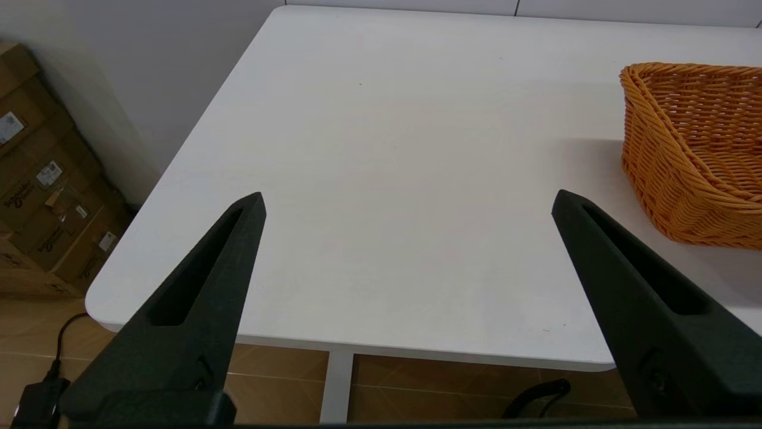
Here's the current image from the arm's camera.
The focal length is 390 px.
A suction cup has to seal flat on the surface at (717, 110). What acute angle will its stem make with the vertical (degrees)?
Roughly 79°

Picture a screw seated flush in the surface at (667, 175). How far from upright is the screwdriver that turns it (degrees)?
Roughly 62°

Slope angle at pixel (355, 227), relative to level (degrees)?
Roughly 0°

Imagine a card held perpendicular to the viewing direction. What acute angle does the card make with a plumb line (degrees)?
Roughly 49°

